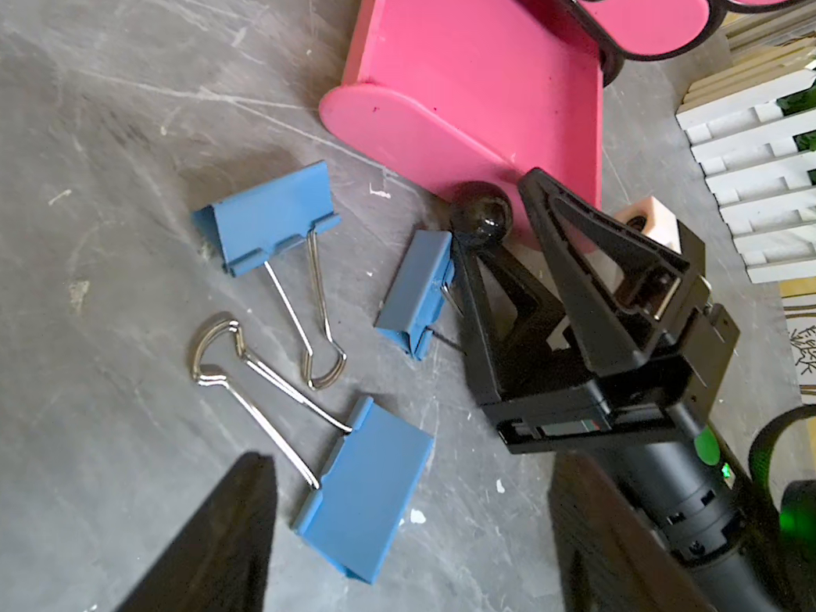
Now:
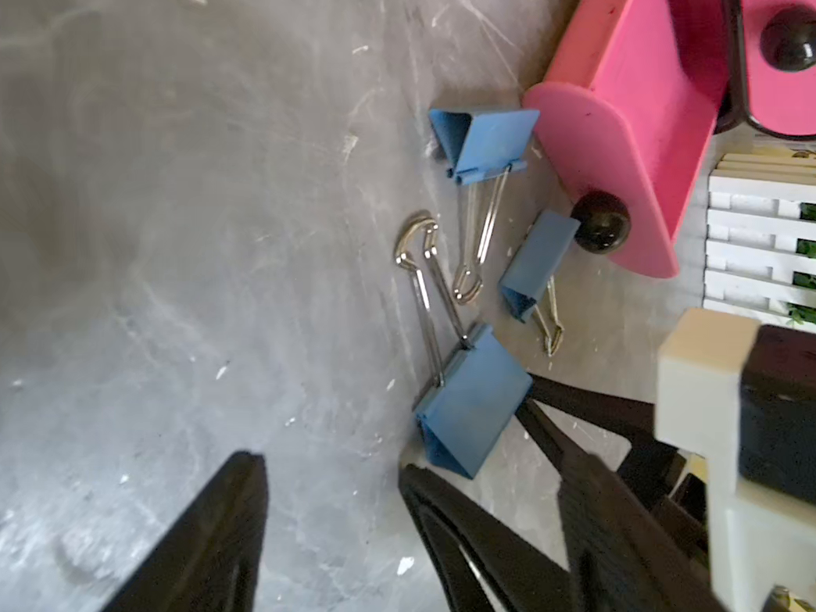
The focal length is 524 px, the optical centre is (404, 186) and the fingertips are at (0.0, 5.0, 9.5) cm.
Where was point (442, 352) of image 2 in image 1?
[306, 450]
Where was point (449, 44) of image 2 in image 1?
[196, 142]
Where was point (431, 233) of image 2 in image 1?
[237, 334]
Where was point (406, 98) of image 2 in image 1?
[150, 215]
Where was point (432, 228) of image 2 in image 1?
[235, 328]
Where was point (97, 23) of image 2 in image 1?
out of view
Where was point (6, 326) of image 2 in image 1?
out of view
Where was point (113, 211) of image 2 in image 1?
out of view
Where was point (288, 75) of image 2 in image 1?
out of view
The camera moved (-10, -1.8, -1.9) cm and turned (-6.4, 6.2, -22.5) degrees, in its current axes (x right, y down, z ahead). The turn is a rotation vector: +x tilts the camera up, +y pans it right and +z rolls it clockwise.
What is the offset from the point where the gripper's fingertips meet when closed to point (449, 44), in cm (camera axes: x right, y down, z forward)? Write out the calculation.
Match in image 1: (196, 142)
Lens distortion: small
With the camera's turn undone = (196, 142) rotated by (6.4, -6.2, 22.5) degrees = (170, -14)
Disparity in x = 170 - 449 = -279 px
Pixels from centre = 170 - 404 = -234 px
Depth = (focal length * move right - pixels from centre * move ahead) / disparity = (524 * (-10) - (-234) * (-1.9)) / (-279) = (-5240 - 444.6) / (-279) = -5684.6 / (-279) = 20.4 cm
Right of the camera ≈ 1.8 cm
Down from the camera ≈ -5.2 cm
Offset = (right, down, depth) - fingertips = (1.8, -5.2, 20.4) - (0.0, 5.0, 9.5) = (1.8, -10.2, 10.9) cm
Between the fingers? no
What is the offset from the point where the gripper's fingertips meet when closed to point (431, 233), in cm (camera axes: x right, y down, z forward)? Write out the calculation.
Match in image 1: (237, 334)
Lens distortion: small
With the camera's turn undone = (237, 334) rotated by (6.4, -6.2, 22.5) degrees = (142, 192)
Disparity in x = 142 - 431 = -289 px
Pixels from centre = 142 - 404 = -262 px
Depth = (focal length * move right - pixels from centre * move ahead) / disparity = (524 * (-10) - (-262) * (-1.9)) / (-289) = (-5240 - 497.8) / (-289) = -5737.8 / (-289) = 19.9 cm
Right of the camera = (x - centre x) * depth / focal length = (431 - 404) * 19.9 / 524 = 1.0 cm
Down from the camera = (y - centre y) * depth / focal length = (233 - 186) * 19.9 / 524 = 1.8 cm
Offset = (right, down, depth) - fingertips = (1.0, 1.8, 19.9) - (0.0, 5.0, 9.5) = (1.0, -3.2, 10.4) cm
Between the fingers? no
